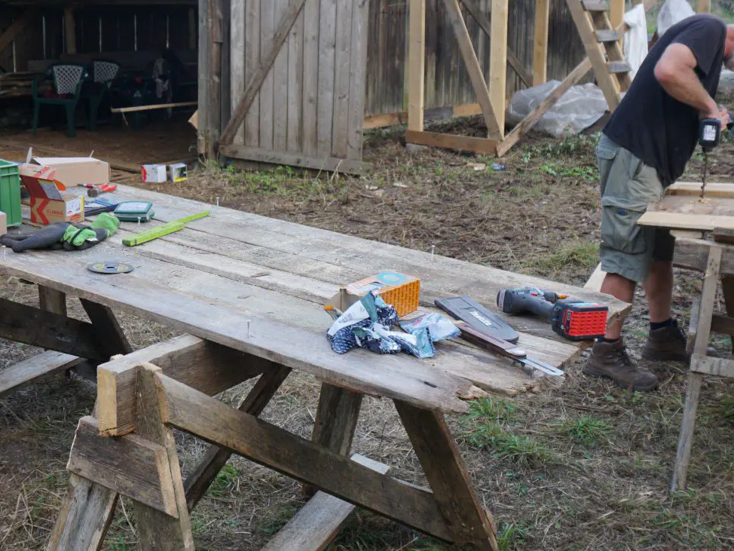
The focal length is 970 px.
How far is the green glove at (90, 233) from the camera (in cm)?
329.3
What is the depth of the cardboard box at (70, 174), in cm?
385.5
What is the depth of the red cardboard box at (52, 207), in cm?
350.8
